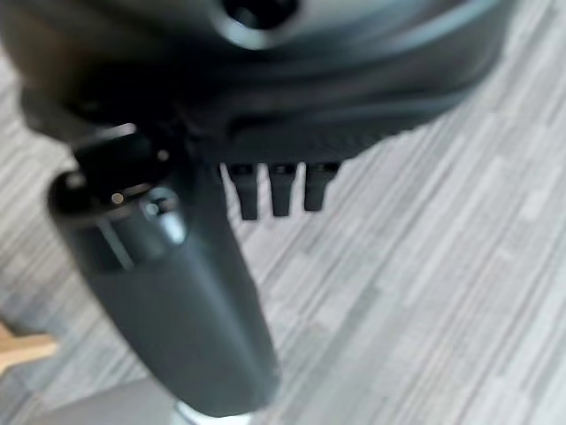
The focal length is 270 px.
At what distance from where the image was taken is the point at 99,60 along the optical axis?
4.7cm

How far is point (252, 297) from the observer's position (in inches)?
3.46

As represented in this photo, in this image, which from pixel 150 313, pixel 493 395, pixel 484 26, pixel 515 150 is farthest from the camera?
pixel 515 150

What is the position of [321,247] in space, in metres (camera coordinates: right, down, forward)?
(0.088, 0.058, 0.598)

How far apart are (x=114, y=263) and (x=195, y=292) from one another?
0.065 feet

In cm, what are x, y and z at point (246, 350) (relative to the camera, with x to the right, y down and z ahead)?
(-1.1, 4.1, 8.5)

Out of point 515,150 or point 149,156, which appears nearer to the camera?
point 149,156

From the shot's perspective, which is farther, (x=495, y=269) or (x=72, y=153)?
(x=495, y=269)

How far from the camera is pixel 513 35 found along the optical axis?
71.9cm

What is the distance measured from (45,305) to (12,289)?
0.089 metres

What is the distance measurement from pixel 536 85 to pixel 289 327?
872mm

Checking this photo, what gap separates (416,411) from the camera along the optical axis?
1.709 feet

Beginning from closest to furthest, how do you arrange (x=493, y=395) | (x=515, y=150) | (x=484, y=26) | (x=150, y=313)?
(x=484, y=26)
(x=150, y=313)
(x=493, y=395)
(x=515, y=150)

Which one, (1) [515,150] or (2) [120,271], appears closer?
(2) [120,271]

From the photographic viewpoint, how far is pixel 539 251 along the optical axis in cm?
58.4

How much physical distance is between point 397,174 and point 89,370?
79.7 cm

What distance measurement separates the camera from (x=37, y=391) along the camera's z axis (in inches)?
21.40

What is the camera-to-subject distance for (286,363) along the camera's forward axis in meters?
0.546

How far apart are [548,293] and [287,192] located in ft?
2.451

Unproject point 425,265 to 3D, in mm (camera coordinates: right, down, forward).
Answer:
(314, 95, 584)

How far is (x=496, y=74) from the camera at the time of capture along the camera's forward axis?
691 millimetres

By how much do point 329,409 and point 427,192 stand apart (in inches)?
20.09

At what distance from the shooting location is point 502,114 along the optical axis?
2.179ft
